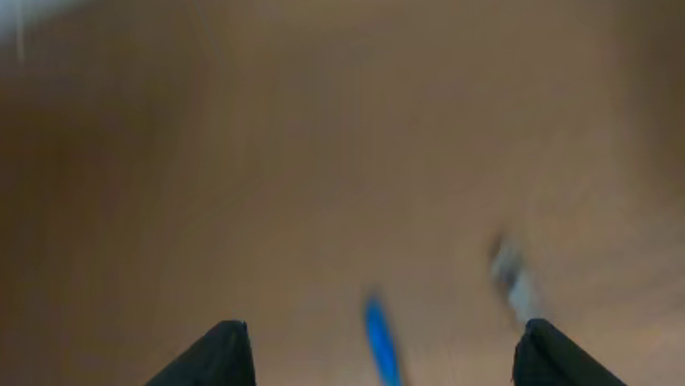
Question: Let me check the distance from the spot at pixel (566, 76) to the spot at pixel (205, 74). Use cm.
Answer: about 31.0 cm

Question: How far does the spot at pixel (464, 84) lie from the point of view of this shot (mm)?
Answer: about 396 mm

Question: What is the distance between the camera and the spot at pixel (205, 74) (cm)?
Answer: about 49.8 cm

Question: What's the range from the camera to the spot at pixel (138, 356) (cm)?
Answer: about 48.9 cm

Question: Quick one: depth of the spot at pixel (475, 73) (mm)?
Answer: about 393 mm

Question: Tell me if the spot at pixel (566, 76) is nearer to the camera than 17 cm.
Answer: nope

